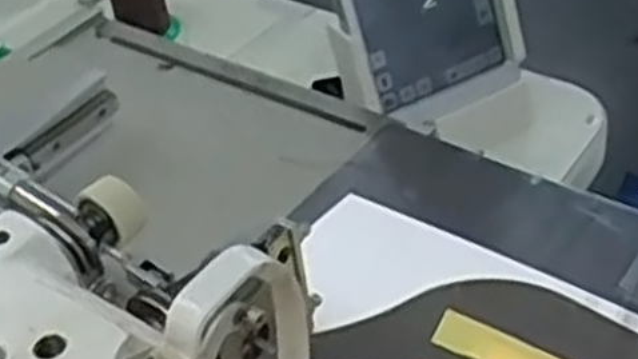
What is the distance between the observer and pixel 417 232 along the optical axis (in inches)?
25.05

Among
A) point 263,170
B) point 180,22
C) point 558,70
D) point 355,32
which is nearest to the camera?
point 263,170

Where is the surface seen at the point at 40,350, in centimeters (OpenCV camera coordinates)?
(-6.2, 3.8, 23.2)

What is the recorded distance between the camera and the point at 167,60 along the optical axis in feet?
2.711

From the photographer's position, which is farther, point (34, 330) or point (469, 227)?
point (469, 227)

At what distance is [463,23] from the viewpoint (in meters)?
0.840

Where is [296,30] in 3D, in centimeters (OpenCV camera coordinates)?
(-2.4, -16.1, 107.6)

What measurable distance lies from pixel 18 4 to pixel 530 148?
0.616m

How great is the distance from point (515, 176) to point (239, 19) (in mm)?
556

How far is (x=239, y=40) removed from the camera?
1.119 m

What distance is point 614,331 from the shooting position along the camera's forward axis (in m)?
0.541

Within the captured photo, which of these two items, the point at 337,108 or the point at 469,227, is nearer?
the point at 469,227

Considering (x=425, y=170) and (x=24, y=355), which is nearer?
(x=24, y=355)

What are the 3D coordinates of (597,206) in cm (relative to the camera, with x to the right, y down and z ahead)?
(17.0, 1.6, 60.7)

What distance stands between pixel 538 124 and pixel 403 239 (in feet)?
0.875

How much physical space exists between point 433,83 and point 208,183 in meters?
0.233

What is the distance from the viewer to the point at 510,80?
2.826ft

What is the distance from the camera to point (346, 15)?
0.799 metres

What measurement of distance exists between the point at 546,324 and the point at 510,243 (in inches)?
2.70

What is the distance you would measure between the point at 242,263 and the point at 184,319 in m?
0.019

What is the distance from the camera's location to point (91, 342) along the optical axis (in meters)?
0.232

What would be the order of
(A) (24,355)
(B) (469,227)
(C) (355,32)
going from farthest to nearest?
(C) (355,32)
(B) (469,227)
(A) (24,355)

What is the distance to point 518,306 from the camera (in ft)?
1.839
